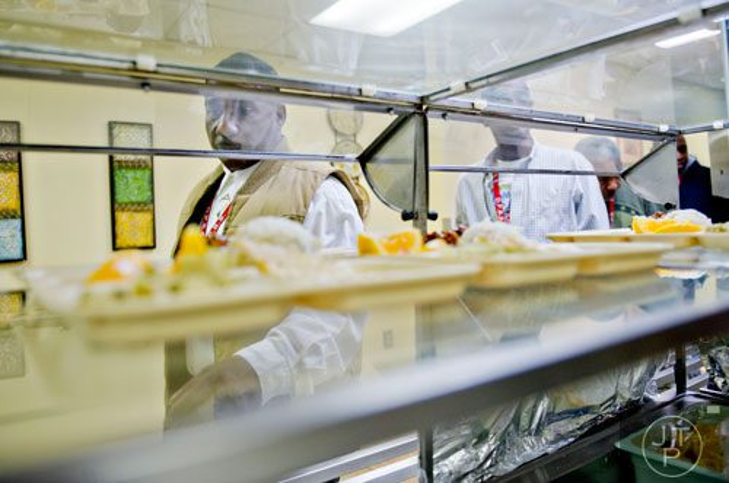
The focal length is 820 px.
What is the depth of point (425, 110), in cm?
184.1
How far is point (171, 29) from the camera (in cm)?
154.4
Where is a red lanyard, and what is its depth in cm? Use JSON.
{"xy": [499, 202], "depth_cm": 295.7}
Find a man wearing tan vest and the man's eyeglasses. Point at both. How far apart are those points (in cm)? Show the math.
Man wearing tan vest: at (238, 207), depth ≈ 208.1 cm
Man's eyeglasses: at (223, 104), depth ≈ 207.3 cm
Gap in the image plane ≈ 26.5 cm
Depth gap = 208.1 - 207.3 = 0.8 cm
Straight-line distance = √(gap in the image plane² + depth gap²) = √(26.5² + 0.8²) = 26.5 cm
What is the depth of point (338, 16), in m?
1.748
